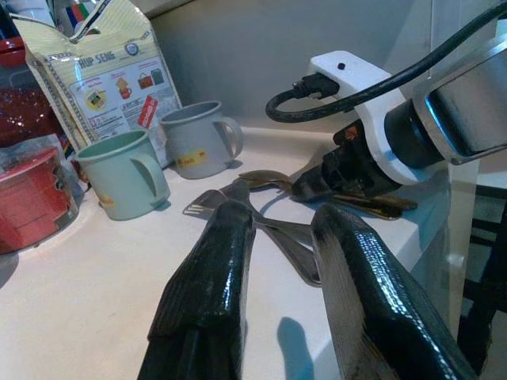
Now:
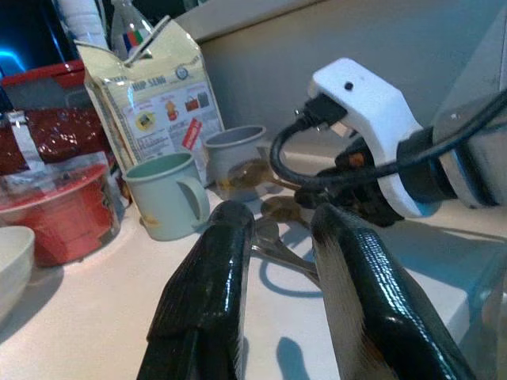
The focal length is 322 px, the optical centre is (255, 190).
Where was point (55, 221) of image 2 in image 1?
[4, 206]
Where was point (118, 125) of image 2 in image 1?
[67, 105]
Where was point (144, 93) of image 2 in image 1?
[92, 70]
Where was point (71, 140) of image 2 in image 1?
[18, 123]
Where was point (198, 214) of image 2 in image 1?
[154, 191]
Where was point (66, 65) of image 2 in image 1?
[7, 42]
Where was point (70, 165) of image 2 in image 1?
[19, 150]
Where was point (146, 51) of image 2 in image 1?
[93, 26]
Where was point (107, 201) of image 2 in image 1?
[61, 184]
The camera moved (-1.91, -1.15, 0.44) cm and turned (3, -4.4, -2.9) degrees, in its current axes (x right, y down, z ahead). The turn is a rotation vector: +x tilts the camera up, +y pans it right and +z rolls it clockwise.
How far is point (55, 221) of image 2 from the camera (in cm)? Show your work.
Match in image 1: (4, 206)
Lens distortion: small
Without the rotation = (4, 206) rotated by (-3, 4.4, 2.9) degrees = (40, 210)
Disparity in x = 40 − 55 = -15 px
Pixels from centre = 40 − 255 = -215 px
Depth = (focal length × move right − pixels from centre × move ahead) ÷ disparity = (322 × (-1.91) − (-215) × 0.44) ÷ (-15) = (-615.02 − (-94.6)) ÷ (-15) = -520.42 ÷ (-15) = 34.7 cm
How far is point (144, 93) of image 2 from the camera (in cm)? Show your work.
Match in image 1: (92, 70)
Lens distortion: small
Without the rotation = (92, 70) rotated by (-3, 4.4, 2.9) degrees = (130, 85)
Disparity in x = 130 − 144 = -14 px
Pixels from centre = 130 − 255 = -125 px
Depth = (focal length × move right − pixels from centre × move ahead) ÷ disparity = (322 × (-1.91) − (-125) × 0.44) ÷ (-14) = (-615.02 − (-55)) ÷ (-14) = -560.02 ÷ (-14) = 40.0 cm
